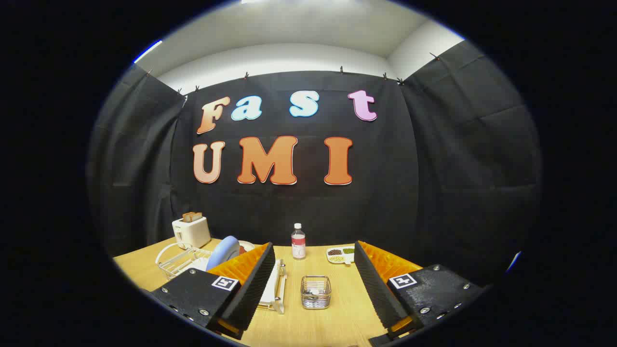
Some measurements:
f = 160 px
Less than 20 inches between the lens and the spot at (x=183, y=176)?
no

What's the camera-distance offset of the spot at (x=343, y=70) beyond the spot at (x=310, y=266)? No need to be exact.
14 inches

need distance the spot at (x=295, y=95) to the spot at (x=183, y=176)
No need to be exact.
39 inches

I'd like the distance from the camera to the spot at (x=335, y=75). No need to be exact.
34 inches

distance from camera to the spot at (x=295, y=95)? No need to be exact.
34 inches

